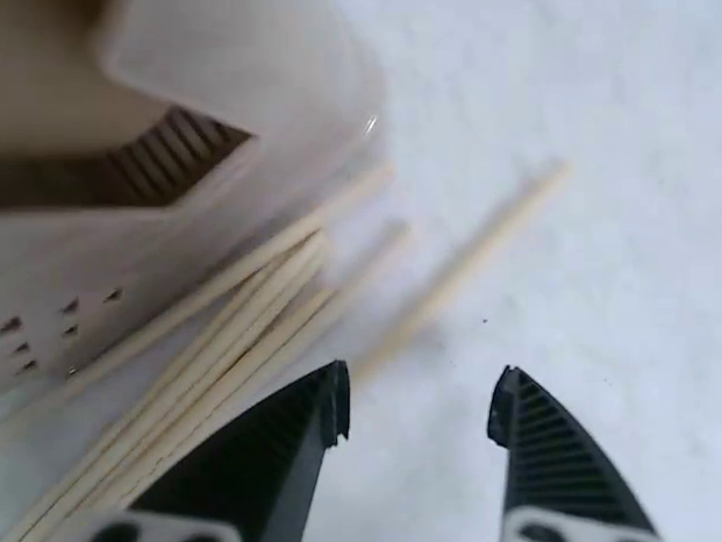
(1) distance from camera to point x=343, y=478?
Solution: Point x=343, y=478 lies at roughly 0.173 m from the camera.
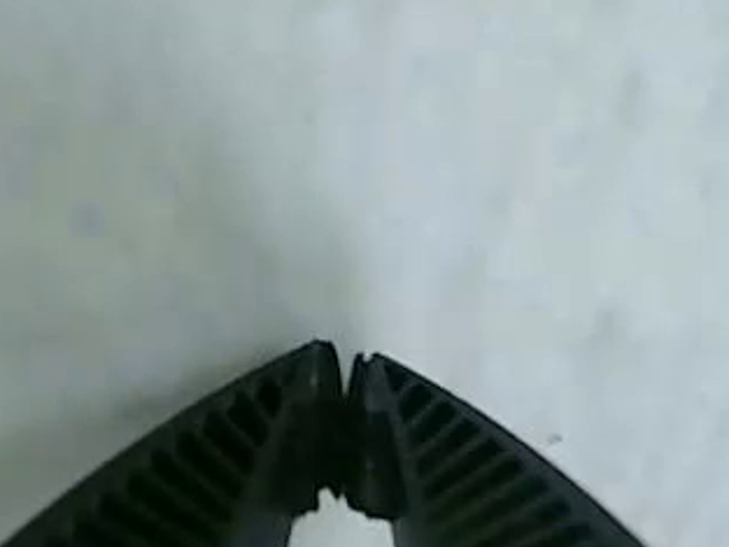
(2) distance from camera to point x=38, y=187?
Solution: Point x=38, y=187 lies at roughly 0.122 m from the camera.
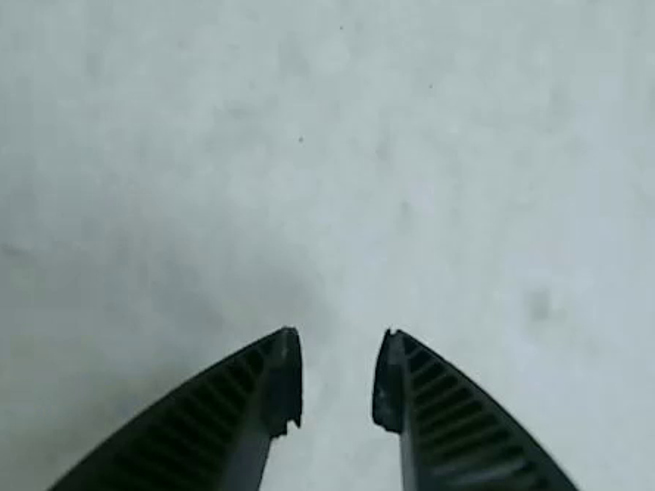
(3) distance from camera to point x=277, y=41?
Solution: Point x=277, y=41 lies at roughly 0.165 m from the camera.
